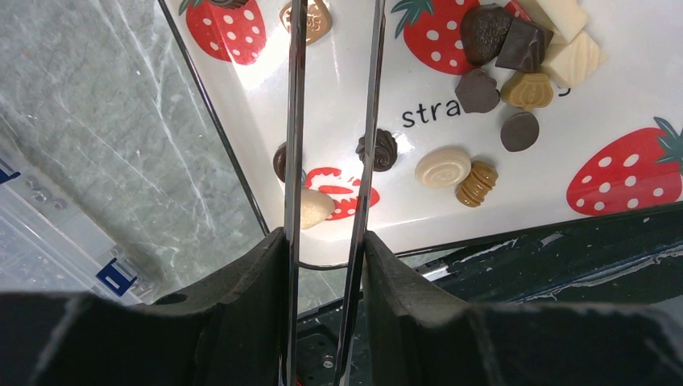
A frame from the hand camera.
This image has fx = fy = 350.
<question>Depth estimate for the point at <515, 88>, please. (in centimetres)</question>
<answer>20.8cm</answer>
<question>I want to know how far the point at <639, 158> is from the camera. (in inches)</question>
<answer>9.3in</answer>
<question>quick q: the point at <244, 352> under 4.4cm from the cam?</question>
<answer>No</answer>
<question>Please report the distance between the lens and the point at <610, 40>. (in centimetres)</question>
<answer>20.4cm</answer>
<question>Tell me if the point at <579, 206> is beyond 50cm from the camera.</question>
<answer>No</answer>
